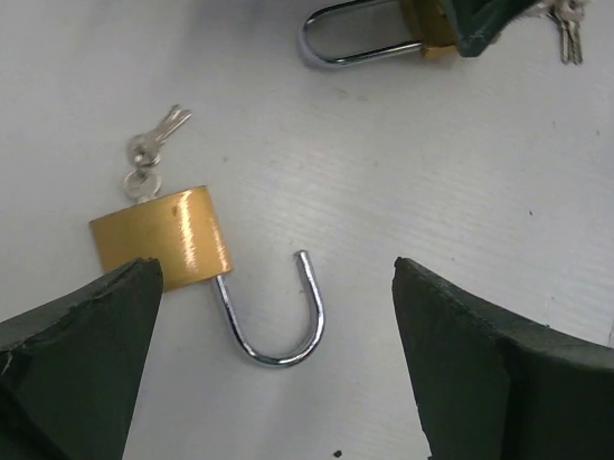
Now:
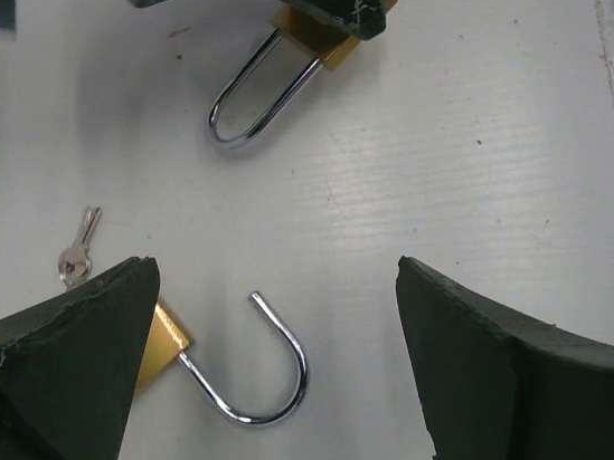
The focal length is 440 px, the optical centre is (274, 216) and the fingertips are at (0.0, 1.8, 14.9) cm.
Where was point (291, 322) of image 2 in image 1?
[324, 288]
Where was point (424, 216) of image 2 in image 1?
[466, 252]
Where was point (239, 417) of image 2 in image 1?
[253, 352]
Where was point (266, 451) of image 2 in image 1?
[268, 388]
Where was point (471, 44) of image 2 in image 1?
[558, 133]
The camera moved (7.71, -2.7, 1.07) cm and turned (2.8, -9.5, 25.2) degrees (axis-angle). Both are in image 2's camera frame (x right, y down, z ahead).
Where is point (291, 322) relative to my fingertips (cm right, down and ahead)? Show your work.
Same point in image 1: (324, 288)
Lens distortion: small
Corrected for the turn = (324, 288) rotated by (-2.8, 9.5, -25.2) degrees = (431, 267)
Shift in x = 431 − 291 = 140 px
Pixels from centre = 431 − 274 = 157 px
Depth = (focal length × move right − pixels from centre × move ahead) ÷ shift = (440 × 7.71 − 157 × 1.07) ÷ 140 = (3392.4 − 167.99) ÷ 140 = 3224.41 ÷ 140 = 23.0 cm
Right of the camera = (x − centre x) × depth ÷ focal length = (291 − 274) × 23.0 ÷ 440 = 0.9 cm
Down from the camera = (y − centre y) × depth ÷ focal length = (322 − 216) × 23.0 ÷ 440 = 5.5 cm
Offset = (right, down, depth) − fingertips = (0.9, 5.5, 23.0) − (0.0, 1.8, 14.9) = (0.9, 3.7, 8.1) cm
Would the fingertips close on that exact spot? no
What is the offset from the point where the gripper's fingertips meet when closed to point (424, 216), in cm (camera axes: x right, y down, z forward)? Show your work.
Same point in image 1: (466, 252)
Lens distortion: small
Corrected for the turn = (466, 252) rotated by (-2.8, 9.5, -25.2) degrees = (560, 167)
Shift in x = 560 − 424 = 136 px
Pixels from centre = 560 − 274 = 286 px
Depth = (focal length × move right − pixels from centre × move ahead) ÷ shift = (440 × 7.71 − 286 × 1.07) ÷ 136 = (3392.4 − 306.02) ÷ 136 = 3086.38 ÷ 136 = 22.7 cm
Right of the camera = (x − centre x) × depth ÷ focal length = (424 − 274) × 22.7 ÷ 440 = 7.7 cm
Down from the camera = (y − centre y) × depth ÷ focal length = (216 − 216) × 22.7 ÷ 440 = 0.0 cm
Offset = (right, down, depth) − fingertips = (7.7, 0.0, 22.7) − (0.0, 1.8, 14.9) = (7.7, -1.8, 7.8) cm
Would the fingertips close on that exact spot? no
